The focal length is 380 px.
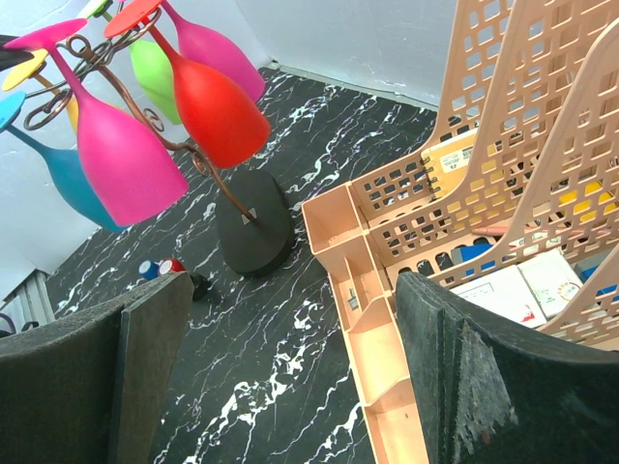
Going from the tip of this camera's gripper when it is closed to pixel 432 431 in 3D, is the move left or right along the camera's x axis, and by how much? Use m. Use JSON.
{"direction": "right", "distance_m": 0.044}

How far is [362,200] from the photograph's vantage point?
0.496 m

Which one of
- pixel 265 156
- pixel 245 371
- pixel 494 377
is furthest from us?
pixel 265 156

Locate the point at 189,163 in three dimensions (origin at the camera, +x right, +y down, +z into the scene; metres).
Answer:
(-0.264, -0.156, 0.826)

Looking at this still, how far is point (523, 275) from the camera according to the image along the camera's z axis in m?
0.349

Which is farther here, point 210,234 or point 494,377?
point 210,234

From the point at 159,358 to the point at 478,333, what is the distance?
0.309ft

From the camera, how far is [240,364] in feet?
1.643

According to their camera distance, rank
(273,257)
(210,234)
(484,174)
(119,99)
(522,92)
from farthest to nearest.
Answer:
(119,99)
(210,234)
(273,257)
(484,174)
(522,92)

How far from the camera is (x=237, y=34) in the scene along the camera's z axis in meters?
0.887

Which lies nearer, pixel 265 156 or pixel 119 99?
pixel 265 156

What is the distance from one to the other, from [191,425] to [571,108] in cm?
51.4

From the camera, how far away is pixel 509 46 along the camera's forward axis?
28.3 cm

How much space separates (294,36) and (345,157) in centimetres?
34.3

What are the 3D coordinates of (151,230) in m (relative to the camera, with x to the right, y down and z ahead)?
(-0.315, -0.010, 0.751)

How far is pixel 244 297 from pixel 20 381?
1.657 feet

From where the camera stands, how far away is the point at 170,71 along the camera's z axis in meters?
0.504

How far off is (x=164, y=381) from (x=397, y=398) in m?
0.287

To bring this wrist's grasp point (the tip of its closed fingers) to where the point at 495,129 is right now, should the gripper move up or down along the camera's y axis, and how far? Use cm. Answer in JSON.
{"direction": "up", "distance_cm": 11.3}

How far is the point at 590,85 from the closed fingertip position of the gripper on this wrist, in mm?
217

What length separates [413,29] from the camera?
0.553 m

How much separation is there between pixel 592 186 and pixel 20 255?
39.50 inches

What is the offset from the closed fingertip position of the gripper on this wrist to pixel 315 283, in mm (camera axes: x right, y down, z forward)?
(16, 49, 371)

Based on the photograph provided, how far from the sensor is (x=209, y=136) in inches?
16.00

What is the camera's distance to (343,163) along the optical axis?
62.4 centimetres

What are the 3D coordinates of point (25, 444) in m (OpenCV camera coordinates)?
(-0.049, 0.036, 0.065)

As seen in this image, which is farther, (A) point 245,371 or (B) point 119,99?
(B) point 119,99
